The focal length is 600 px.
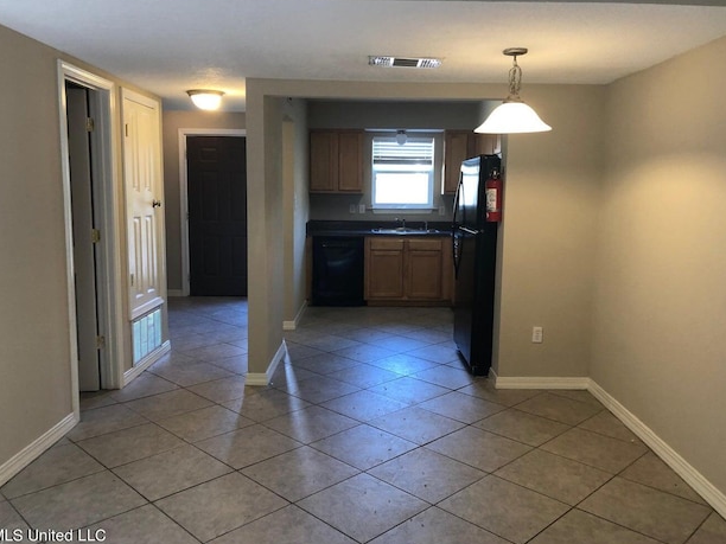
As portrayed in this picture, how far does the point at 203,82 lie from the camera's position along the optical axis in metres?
4.30

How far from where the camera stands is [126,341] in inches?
169

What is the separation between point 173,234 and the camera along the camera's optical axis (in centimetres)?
759

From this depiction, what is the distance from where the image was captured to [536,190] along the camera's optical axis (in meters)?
4.14

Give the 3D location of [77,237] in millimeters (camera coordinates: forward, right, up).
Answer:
(3923, -1872, 225)

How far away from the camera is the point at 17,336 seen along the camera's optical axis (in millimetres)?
2906

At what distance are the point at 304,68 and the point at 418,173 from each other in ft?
14.2

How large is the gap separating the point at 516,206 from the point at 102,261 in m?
2.85

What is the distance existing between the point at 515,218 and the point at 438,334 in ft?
6.81

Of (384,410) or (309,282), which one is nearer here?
(384,410)

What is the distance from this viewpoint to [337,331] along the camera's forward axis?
6.04 metres

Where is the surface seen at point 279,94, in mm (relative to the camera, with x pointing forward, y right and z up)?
(4068, -569, 1212)

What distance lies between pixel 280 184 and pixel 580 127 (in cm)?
227

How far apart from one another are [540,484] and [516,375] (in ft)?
4.88

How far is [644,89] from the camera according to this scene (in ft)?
11.3

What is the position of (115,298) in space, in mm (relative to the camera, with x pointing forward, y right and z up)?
(4079, -1689, -179)

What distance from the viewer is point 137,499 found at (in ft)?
8.86

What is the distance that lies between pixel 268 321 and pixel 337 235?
9.67 ft

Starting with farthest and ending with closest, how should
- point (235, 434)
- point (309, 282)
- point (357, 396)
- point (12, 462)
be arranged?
point (309, 282) → point (357, 396) → point (235, 434) → point (12, 462)

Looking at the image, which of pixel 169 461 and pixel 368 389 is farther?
pixel 368 389

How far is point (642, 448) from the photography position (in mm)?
3301

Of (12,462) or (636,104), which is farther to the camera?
(636,104)

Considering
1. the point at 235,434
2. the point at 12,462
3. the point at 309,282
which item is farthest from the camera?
the point at 309,282
